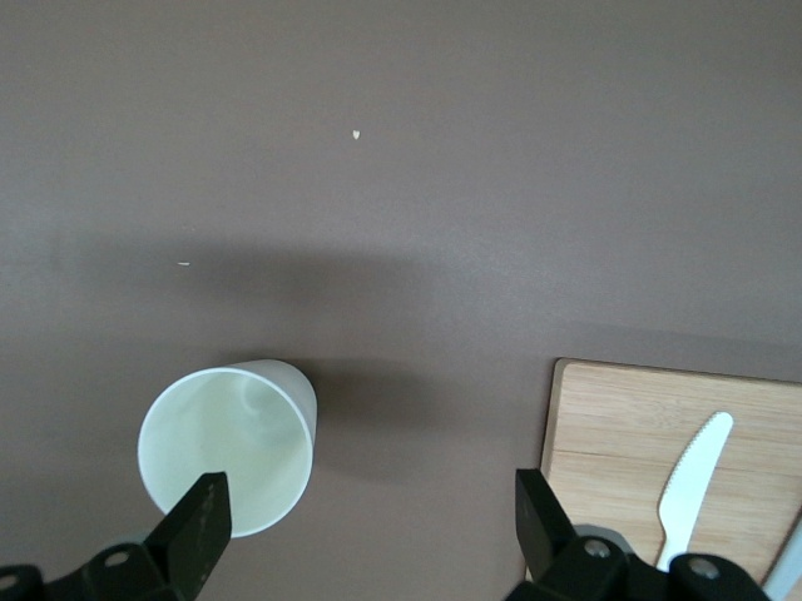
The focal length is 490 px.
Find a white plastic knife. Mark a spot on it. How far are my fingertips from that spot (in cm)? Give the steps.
Where the fingertips would meet: pixel (372, 478), depth: about 16.4 cm
White plastic knife: pixel (691, 482), depth: about 28.1 cm
Forward = object depth - fingertip depth = 28.1 - 16.4 = 11.7 cm
Right of the fingertips: about 17.9 cm
Down from the fingertips: about 4.6 cm
Total distance = sqrt(forward^2 + right^2 + down^2) = sqrt(11.7^2 + 17.9^2 + 4.6^2) = 21.9 cm
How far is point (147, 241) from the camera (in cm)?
28.3
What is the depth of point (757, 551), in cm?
28.6
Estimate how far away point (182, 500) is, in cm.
12.9
